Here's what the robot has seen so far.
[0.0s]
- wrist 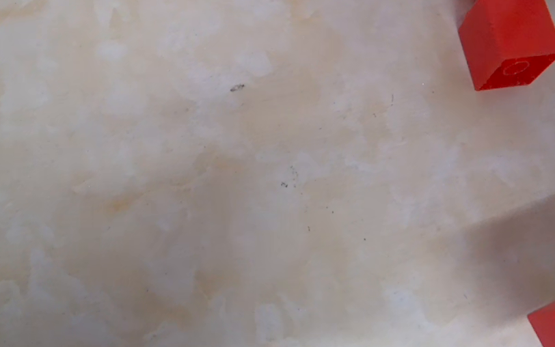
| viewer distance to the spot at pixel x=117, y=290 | 219 millimetres |
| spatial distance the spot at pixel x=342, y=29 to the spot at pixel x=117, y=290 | 182 millimetres |
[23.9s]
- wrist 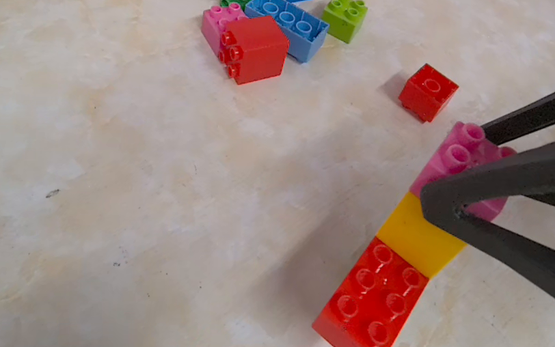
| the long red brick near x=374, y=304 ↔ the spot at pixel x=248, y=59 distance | 194 millimetres |
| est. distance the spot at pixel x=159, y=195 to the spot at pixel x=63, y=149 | 67 millimetres |
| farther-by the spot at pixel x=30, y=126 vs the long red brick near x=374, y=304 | 78 millimetres |
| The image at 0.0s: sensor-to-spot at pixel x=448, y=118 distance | 255 millimetres |
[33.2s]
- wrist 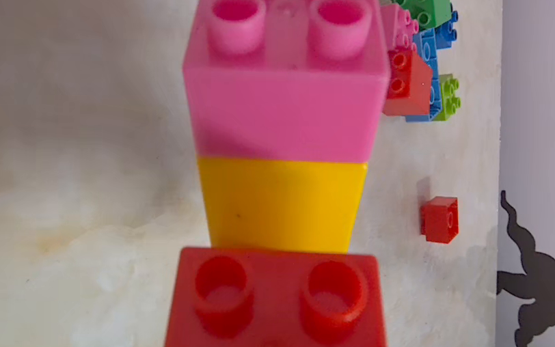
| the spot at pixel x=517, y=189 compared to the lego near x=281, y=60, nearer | The lego near x=281, y=60 |
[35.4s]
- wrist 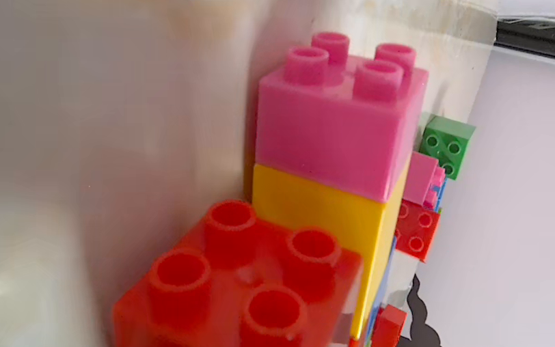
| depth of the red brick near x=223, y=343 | 71 millimetres |
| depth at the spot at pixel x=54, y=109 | 59 millimetres |
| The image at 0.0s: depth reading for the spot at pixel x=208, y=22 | 266 millimetres |
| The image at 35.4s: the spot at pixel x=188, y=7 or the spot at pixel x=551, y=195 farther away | The spot at pixel x=551, y=195 |
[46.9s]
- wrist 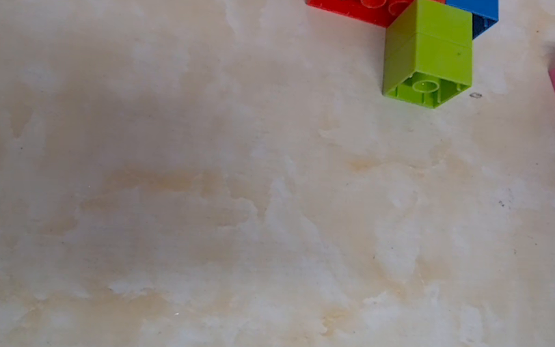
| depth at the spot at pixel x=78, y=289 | 185 millimetres |
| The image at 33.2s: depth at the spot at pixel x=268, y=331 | 70 millimetres |
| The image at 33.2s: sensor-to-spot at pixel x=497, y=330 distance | 744 millimetres |
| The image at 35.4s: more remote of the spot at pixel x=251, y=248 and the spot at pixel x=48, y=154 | The spot at pixel x=251, y=248 |
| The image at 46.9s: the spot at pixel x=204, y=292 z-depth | 200 millimetres |
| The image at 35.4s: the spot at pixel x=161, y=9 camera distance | 71 millimetres |
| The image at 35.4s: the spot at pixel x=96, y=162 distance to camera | 69 millimetres |
